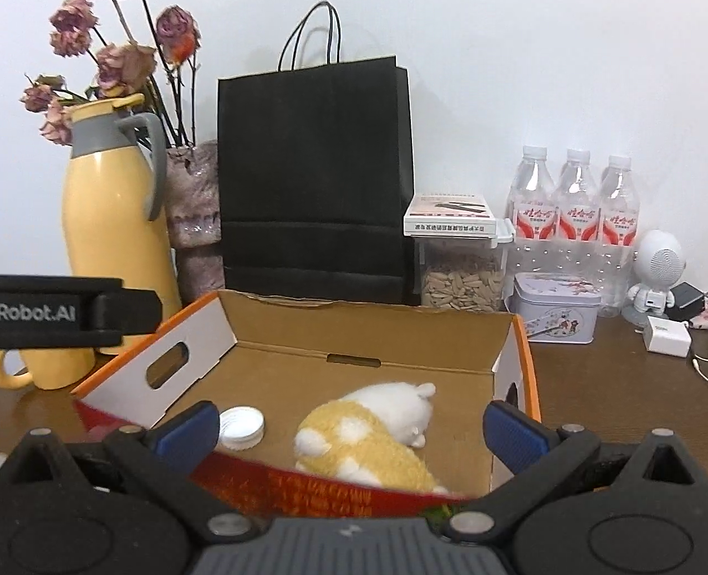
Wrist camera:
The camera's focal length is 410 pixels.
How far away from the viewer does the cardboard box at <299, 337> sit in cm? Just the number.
44.2
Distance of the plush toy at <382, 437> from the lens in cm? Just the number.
25.0
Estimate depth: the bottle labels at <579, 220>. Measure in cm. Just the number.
47.0
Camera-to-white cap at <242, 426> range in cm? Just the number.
31.2
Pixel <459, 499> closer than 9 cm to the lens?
Nope
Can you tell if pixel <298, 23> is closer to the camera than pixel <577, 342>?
Nope
